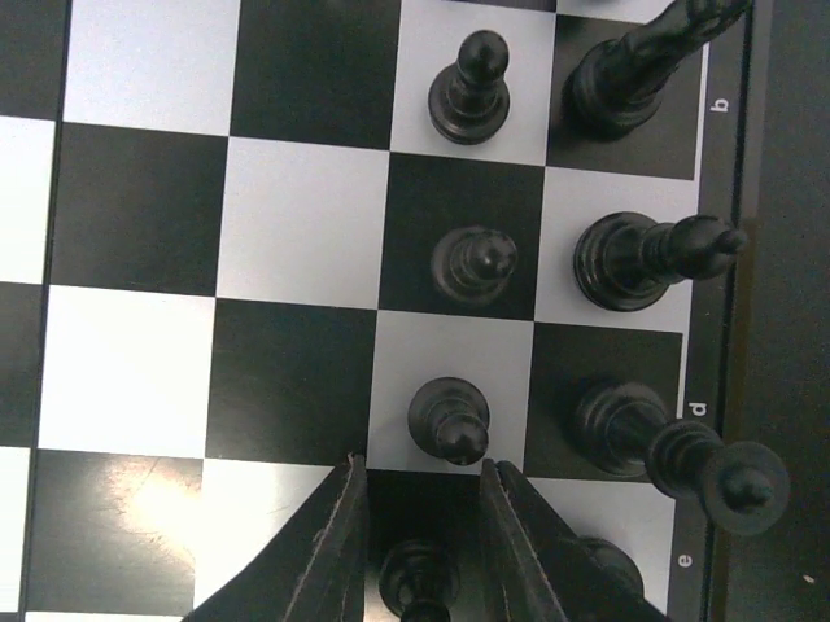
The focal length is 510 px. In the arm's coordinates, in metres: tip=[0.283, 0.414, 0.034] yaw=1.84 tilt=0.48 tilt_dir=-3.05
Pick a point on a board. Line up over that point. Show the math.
Board: at (231, 184)
Where the gripper would land: (421, 480)
Offset right in the image ≈ -0.037 m
Offset up in the image ≈ 0.059 m
Image right, in the arm's axes = (cos(yaw), sin(yaw)) = (cos(1.84), sin(1.84)) = (-0.266, 0.964)
Image up, in the arm's axes = (-sin(yaw), cos(yaw)) = (-0.964, -0.266)
Move = offset right × image right + offset up × image up = -0.037 × (-0.266, 0.964) + 0.059 × (-0.964, -0.266) = (-0.047, -0.051) m
Target = tip + move = (0.283, 0.414) + (-0.047, -0.051) = (0.236, 0.363) m
Distance to move = √((-0.047)² + (-0.051)²) = 0.069 m
Already lined up (within 0.02 m)? 0.069 ≥ 0.02, so no
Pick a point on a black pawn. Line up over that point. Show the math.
Black pawn: at (468, 93)
Where the gripper would land: (421, 480)
Offset right in the image ≈ 0.007 m
Offset up in the image ≈ 0.072 m
Image right, in the arm's axes = (cos(yaw), sin(yaw)) = (cos(1.84), sin(1.84)) = (-0.266, 0.964)
Image up, in the arm's axes = (-sin(yaw), cos(yaw)) = (-0.964, -0.266)
Move = offset right × image right + offset up × image up = 0.007 × (-0.266, 0.964) + 0.072 × (-0.964, -0.266) = (-0.071, -0.012) m
Target = tip + move = (0.283, 0.414) + (-0.071, -0.012) = (0.212, 0.402) m
Distance to move = √((-0.071)² + (-0.012)²) = 0.072 m
Already lined up (within 0.02 m)? 0.072 ≥ 0.02, so no
